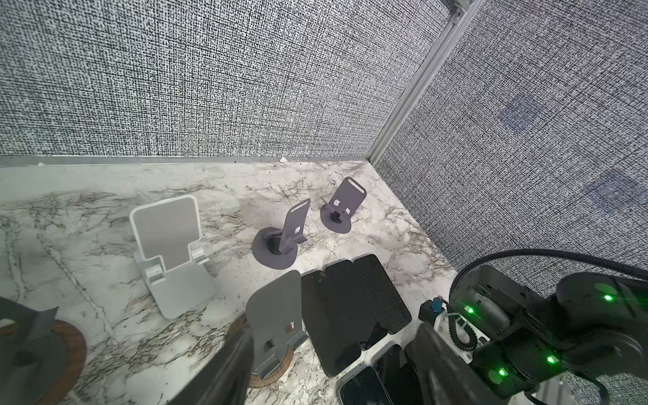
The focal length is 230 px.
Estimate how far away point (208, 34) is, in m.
0.374
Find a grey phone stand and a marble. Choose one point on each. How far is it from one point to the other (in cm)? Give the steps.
Grey phone stand: at (169, 258), depth ≈ 28.5 cm
Marble: at (68, 245), depth ≈ 28.9 cm
Offset across the image ≈ 13.4 cm
Depth offset = 28.9 - 28.5 = 0.4 cm
Total distance = sqrt(offset across the image^2 + depth offset^2) = sqrt(13.4^2 + 0.4^2) = 13.4 cm
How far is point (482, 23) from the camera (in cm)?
57.9
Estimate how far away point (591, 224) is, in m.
0.481
